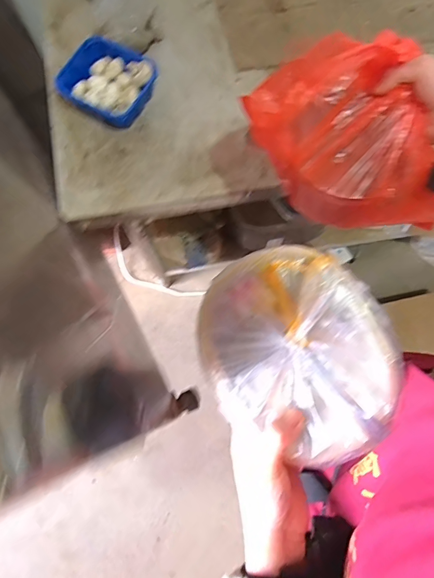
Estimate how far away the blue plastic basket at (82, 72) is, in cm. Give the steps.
Endpoints: (69, 59), (148, 102)
Real size ≈ 14.6 cm
Size in pixels = √((148 - 69)² + (102 - 59)²) = 90 px
Focal length ≈ 400 px
Distance = focal length · real size / size in pixels = 400 · 14.6 / 90 = 64.9 cm
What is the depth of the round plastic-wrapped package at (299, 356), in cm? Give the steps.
Endpoints: (299, 245), (299, 467)
Real size ≈ 17.9 cm
Size in pixels = 467 - 245 = 222 px
Distance = focal length · real size / size in pixels = 400 · 17.9 / 222 = 32.3 cm
